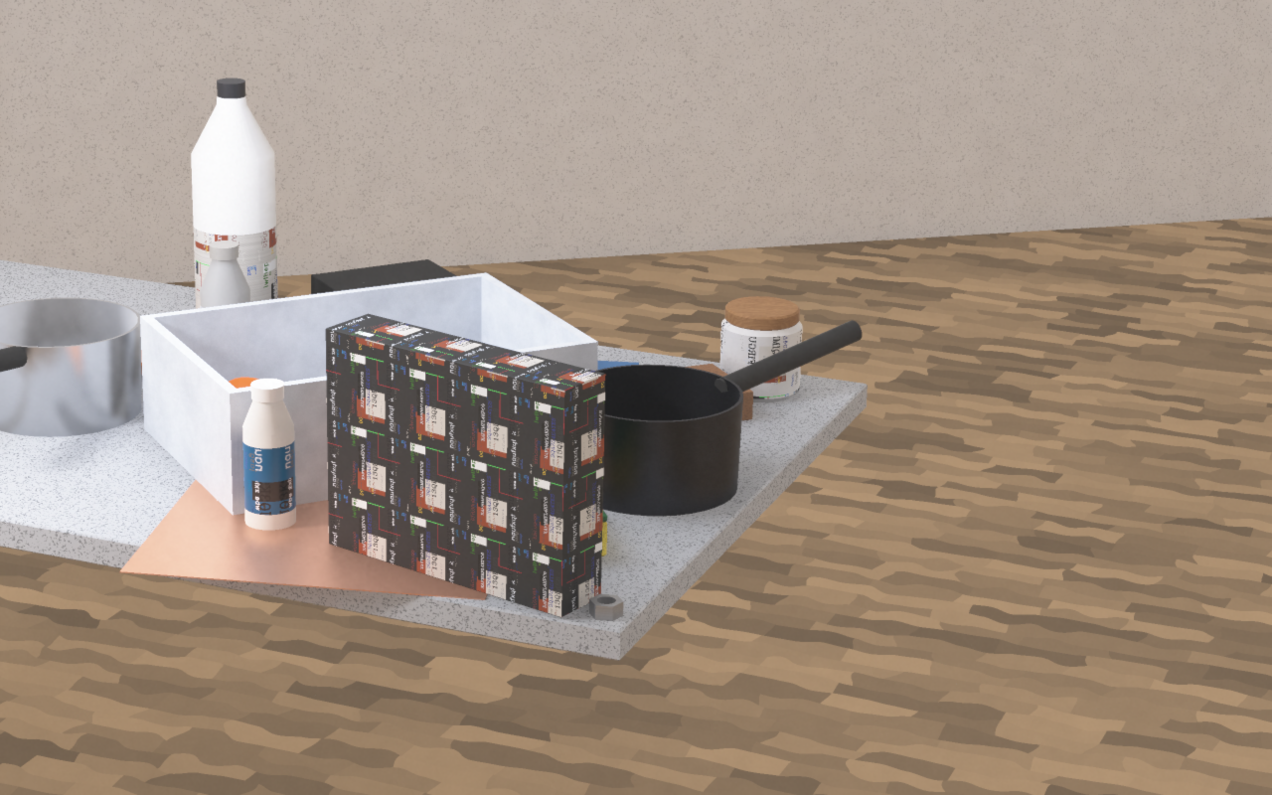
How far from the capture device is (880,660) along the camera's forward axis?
410.1 cm

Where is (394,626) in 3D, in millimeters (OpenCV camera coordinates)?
(-370, 350, 4178)

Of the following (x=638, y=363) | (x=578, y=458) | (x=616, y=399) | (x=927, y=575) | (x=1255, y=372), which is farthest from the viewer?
(x=1255, y=372)

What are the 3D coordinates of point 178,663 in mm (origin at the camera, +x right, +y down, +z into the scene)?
(-676, 393, 4035)

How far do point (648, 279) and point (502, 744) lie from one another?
229.4cm

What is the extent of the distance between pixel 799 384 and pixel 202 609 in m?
1.598

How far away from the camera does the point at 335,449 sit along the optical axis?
244.9 centimetres

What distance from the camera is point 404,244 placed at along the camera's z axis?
5.987 meters

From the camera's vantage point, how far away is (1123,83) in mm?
6357

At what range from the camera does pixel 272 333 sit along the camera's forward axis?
2788 mm

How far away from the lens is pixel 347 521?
246.3cm

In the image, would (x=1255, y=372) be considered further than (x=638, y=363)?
Yes

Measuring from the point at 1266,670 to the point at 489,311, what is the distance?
1.718 m

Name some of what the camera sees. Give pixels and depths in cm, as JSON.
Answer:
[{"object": "jar", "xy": [760, 339], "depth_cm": 285.8}, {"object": "pot", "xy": [69, 374], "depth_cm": 272.1}]

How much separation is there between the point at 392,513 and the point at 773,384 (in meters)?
0.588

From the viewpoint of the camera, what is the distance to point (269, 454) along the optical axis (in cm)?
249.0

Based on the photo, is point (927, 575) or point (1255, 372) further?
point (1255, 372)

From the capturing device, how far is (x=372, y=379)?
2.400m
